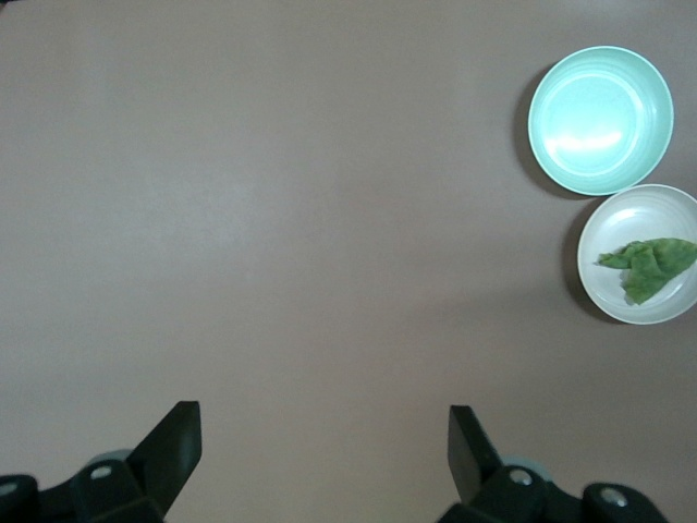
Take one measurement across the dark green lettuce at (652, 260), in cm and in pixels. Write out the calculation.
Physical size ≈ 7.3 cm
Endpoints: (636, 241), (669, 281)
Size in the image = sqrt((669 - 636)^2 + (281 - 241)^2) = 52 px
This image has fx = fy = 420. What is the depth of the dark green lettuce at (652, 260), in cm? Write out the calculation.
Depth = focal length * physical size / size in the image = 420 * 7.3 / 52 = 59.0 cm
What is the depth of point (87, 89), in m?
0.59
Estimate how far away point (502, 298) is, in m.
0.62
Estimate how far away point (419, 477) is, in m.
0.64
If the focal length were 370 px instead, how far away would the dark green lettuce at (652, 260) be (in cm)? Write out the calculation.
Depth = focal length * physical size / size in the image = 370 * 7.3 / 52 = 51.9 cm
